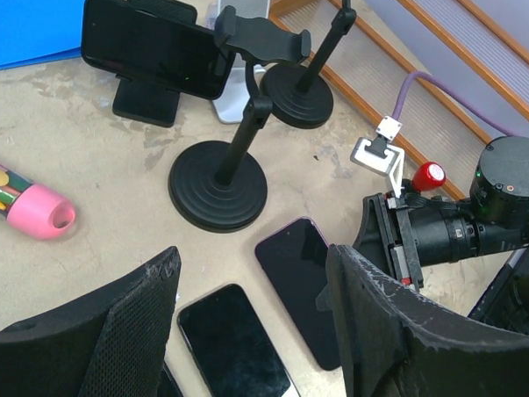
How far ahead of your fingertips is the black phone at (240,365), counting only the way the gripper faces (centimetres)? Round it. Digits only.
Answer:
3
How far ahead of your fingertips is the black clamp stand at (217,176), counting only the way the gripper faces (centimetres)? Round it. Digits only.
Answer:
21
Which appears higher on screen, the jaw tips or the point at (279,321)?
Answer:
the jaw tips
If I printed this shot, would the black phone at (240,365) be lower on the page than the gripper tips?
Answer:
yes
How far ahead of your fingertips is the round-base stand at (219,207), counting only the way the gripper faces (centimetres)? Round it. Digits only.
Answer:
18
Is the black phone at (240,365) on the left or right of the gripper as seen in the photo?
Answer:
left
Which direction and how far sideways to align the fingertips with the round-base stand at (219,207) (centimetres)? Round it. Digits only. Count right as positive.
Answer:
-6
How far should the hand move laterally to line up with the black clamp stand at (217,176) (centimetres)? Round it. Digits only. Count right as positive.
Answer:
-6
